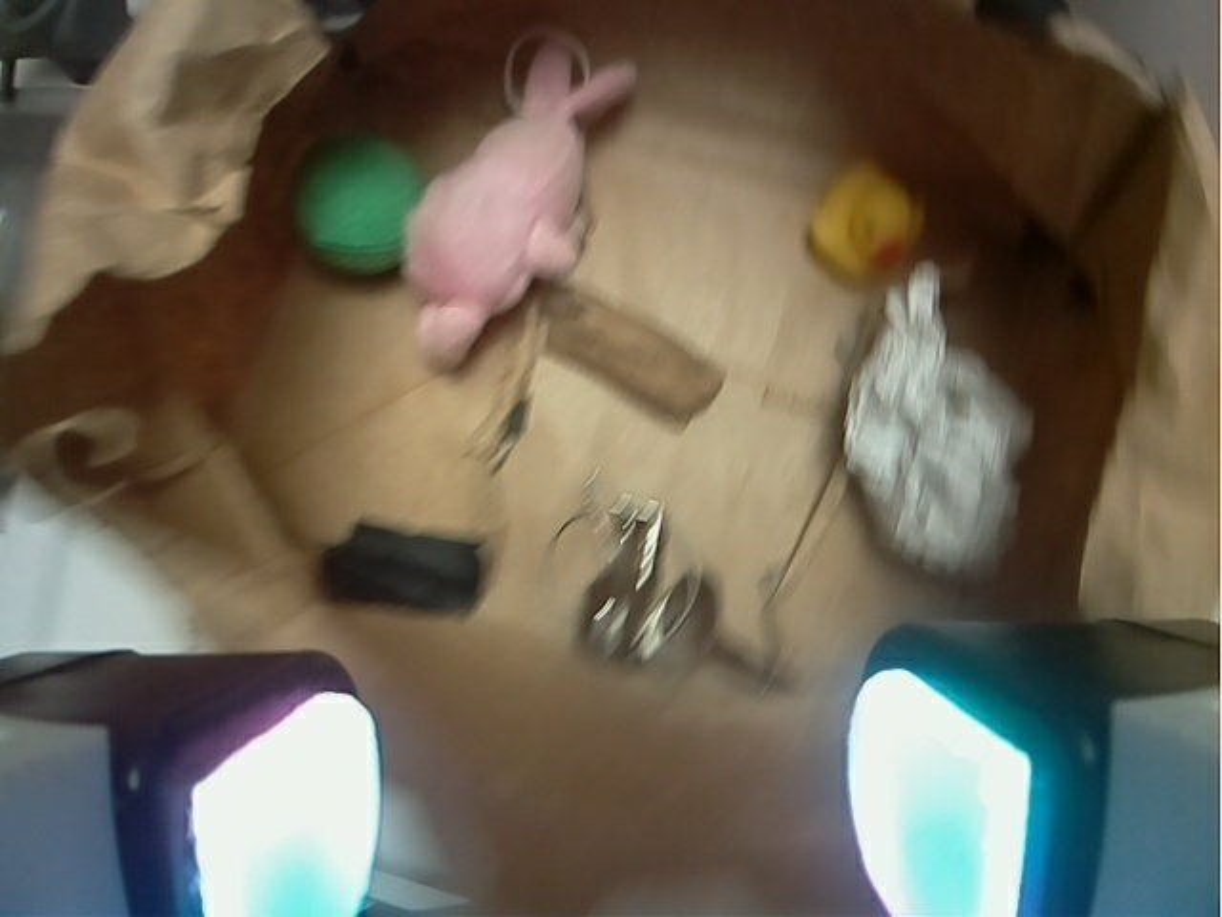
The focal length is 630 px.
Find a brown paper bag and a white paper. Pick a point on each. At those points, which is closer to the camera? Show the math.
Brown paper bag: at (136, 136), depth ≈ 11.7 cm
White paper: at (934, 447), depth ≈ 16.6 cm
Depths: 11.7 < 16.6
Closer to the camera: brown paper bag
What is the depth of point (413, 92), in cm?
21.2
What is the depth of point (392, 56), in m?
0.203
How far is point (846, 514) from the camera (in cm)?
20.8
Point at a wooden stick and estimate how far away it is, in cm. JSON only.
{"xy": [631, 354], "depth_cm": 19.9}
